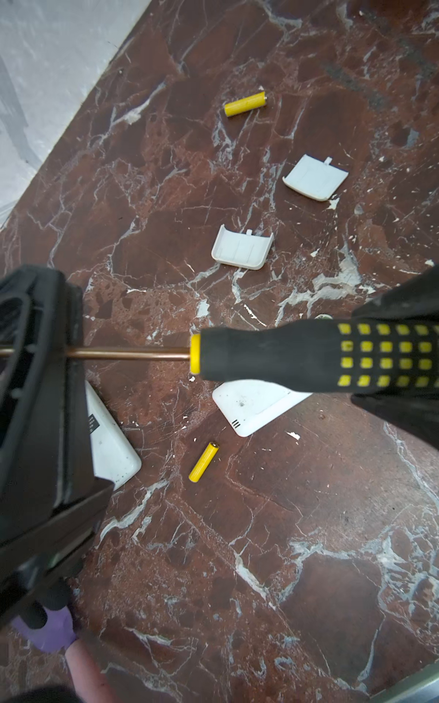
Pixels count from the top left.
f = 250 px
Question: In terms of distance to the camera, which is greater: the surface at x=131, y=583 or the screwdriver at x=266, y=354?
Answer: The surface at x=131, y=583, it's more distant.

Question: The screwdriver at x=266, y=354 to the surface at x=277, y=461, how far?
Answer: The distance is about 19.1 cm.

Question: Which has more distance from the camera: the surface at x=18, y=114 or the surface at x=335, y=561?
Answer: The farther one is the surface at x=18, y=114.

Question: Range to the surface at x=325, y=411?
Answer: About 22.6 cm from the camera.

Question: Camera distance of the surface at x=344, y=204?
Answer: Its depth is about 23.6 cm.

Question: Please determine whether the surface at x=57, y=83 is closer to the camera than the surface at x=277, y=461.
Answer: No

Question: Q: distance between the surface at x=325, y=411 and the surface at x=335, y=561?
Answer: Approximately 12.8 cm.

